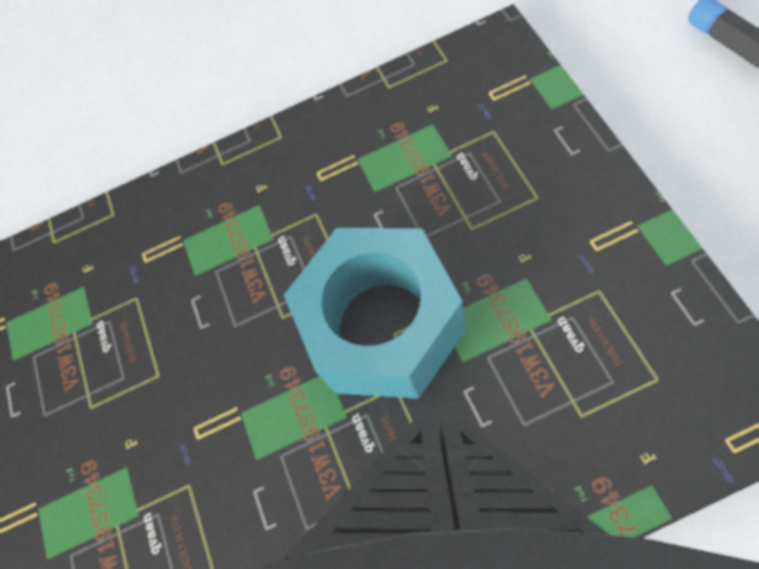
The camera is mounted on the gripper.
- gripper-closest of pixel <208, 30> and the nut: The nut
- gripper-closest of the book and pixel <484, 409>: Pixel <484, 409>
- fingertip-to-pixel <690, 40> distance: 174 mm
